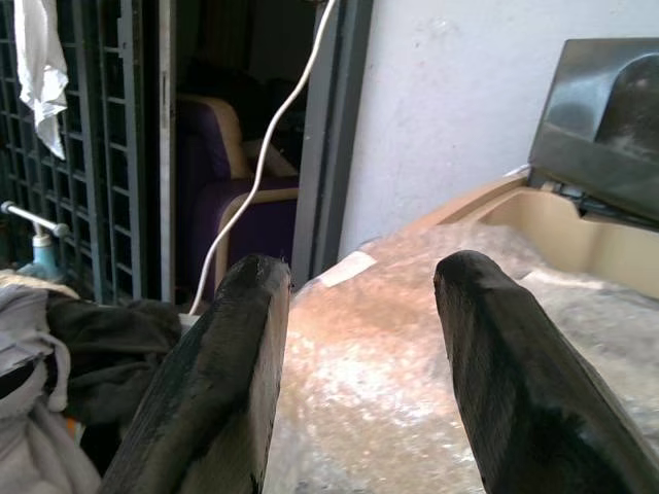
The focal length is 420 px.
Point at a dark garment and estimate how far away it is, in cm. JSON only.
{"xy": [117, 345], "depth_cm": 42.1}
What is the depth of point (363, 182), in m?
0.81
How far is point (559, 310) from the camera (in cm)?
19.1
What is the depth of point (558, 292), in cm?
20.2
